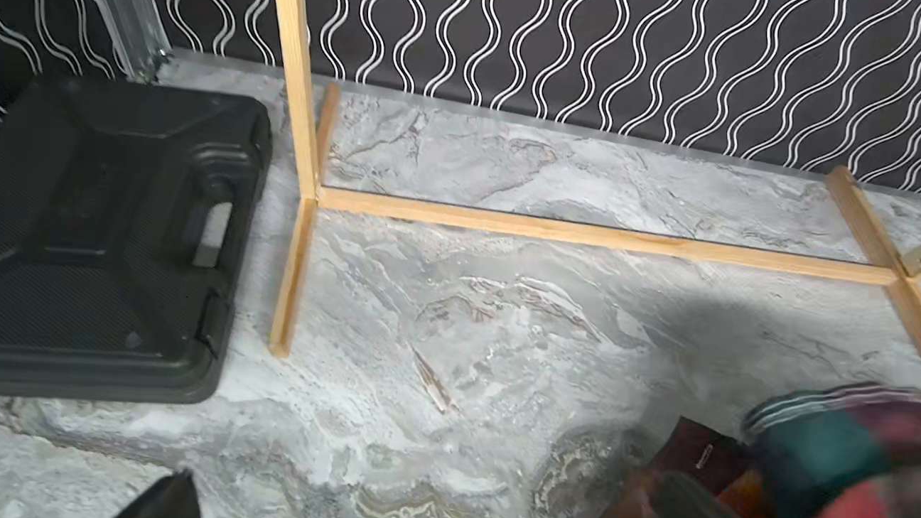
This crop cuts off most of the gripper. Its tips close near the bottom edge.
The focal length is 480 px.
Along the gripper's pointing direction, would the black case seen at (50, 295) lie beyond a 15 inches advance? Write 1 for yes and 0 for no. 0
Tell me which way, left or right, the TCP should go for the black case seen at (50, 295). Left.
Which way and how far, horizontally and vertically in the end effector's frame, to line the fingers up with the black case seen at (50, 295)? Left by 8.9 inches, down by 2.8 inches.
